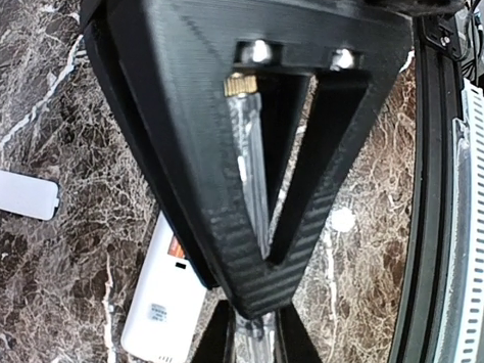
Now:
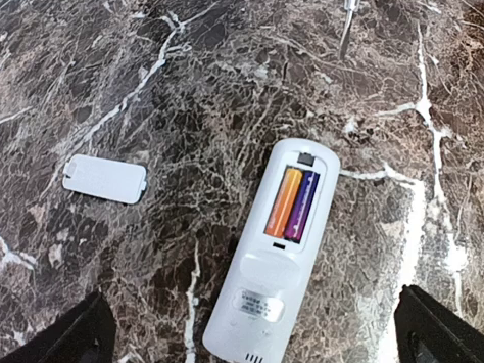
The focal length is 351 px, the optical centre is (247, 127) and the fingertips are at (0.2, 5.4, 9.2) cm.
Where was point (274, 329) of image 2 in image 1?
[178, 334]
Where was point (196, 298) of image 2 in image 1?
[111, 305]
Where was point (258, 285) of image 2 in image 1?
[164, 298]
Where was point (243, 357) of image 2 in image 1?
[156, 358]
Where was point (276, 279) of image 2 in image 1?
[178, 294]
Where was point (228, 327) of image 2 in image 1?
[141, 332]
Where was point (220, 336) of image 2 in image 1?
[135, 339]
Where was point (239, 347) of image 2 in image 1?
[152, 348]
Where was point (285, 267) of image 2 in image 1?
[186, 283]
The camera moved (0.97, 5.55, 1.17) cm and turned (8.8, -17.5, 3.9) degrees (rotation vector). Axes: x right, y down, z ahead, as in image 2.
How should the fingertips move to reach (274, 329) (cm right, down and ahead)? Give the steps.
Match in image 1: (178, 334)
Lens distortion: too large to triangulate
Depth ~ 16.2 cm
Right of the camera ~ 1.4 cm
Down from the camera ~ 10.6 cm
From the fingertips = (right, down, depth) - fingertips = (1.4, 10.6, 16.2) - (0.2, 5.4, 9.2) = (1.2, 5.2, 7.0) cm
Would the fingertips close on that exact spot? no
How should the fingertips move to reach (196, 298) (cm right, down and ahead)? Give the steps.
Match in image 1: (111, 305)
Lens distortion: too large to triangulate
Depth ~ 18.9 cm
Right of the camera ~ -3.0 cm
Down from the camera ~ 10.1 cm
From the fingertips = (right, down, depth) - fingertips = (-3.0, 10.1, 18.9) - (0.2, 5.4, 9.2) = (-3.2, 4.7, 9.7) cm
Would the fingertips close on that exact spot? no
